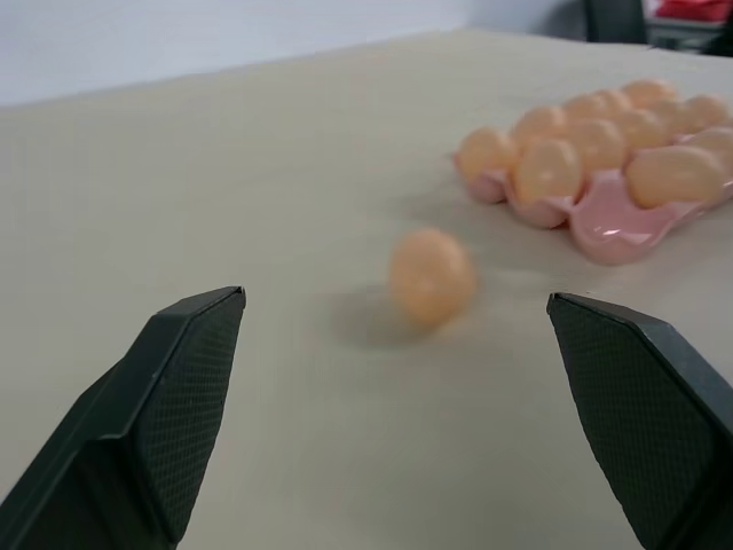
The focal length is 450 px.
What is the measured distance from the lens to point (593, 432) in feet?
0.271

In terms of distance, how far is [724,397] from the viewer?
0.201 ft

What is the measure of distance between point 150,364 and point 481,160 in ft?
0.868

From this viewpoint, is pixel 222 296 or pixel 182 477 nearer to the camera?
pixel 182 477

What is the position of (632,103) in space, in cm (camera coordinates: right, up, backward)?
(19.3, 12.5, -31.8)

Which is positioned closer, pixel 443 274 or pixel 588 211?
pixel 443 274

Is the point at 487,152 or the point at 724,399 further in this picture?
the point at 487,152

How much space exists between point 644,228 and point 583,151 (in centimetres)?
5.9

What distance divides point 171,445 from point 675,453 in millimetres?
73

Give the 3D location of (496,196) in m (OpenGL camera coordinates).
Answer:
(0.088, 0.054, -0.301)

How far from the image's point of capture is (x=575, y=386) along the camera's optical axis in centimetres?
9.0

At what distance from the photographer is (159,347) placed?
0.068 m

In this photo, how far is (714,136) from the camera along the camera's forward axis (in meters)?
0.273

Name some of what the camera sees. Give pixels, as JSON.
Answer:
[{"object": "loose egg", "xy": [430, 276]}]

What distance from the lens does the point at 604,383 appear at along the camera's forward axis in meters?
0.079

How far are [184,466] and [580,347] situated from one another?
7.5cm

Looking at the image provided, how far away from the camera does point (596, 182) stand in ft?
0.854

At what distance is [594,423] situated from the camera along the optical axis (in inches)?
3.23
